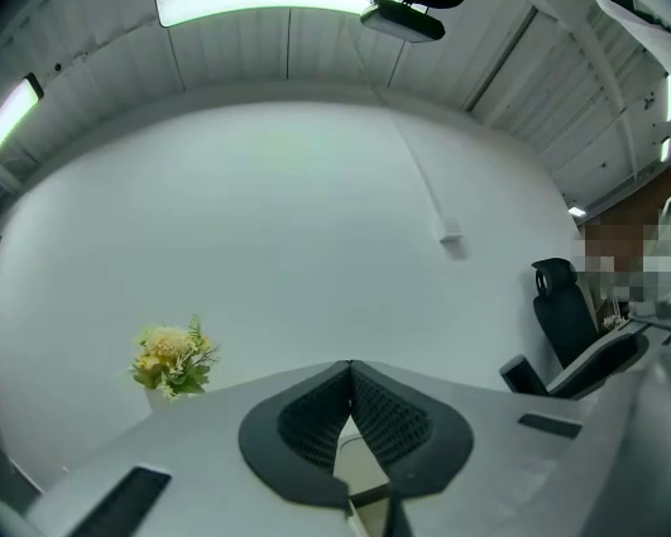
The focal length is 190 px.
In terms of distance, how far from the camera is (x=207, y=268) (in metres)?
0.500

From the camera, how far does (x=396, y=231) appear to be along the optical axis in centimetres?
61.0

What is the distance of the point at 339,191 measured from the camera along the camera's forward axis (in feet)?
2.101

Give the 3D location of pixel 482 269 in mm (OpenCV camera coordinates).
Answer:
(555, 3, 607)

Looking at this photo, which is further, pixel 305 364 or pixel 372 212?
pixel 372 212

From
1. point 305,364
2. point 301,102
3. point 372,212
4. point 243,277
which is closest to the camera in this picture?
point 305,364

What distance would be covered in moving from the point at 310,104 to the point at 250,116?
321 millimetres

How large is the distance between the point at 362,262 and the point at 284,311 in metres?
0.259

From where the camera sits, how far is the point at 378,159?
0.727 meters

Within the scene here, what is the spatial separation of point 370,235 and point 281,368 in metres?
0.461

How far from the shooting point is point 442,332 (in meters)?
0.510

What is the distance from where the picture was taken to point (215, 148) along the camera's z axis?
66.2 cm

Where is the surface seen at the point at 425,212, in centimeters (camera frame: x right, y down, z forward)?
(33.6, -21.3, 65.8)

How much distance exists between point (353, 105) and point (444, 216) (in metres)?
0.842

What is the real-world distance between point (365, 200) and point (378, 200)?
1.89 inches

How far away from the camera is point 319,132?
751 millimetres

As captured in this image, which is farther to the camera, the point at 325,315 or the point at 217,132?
the point at 217,132

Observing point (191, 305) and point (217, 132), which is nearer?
point (191, 305)

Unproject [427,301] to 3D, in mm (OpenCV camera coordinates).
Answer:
(282, 101, 540)

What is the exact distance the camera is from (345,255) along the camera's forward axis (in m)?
0.559

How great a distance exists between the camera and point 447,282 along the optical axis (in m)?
0.571

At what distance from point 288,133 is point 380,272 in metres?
0.717

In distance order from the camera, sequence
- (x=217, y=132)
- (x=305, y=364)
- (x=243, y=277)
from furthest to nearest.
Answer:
(x=217, y=132) → (x=243, y=277) → (x=305, y=364)
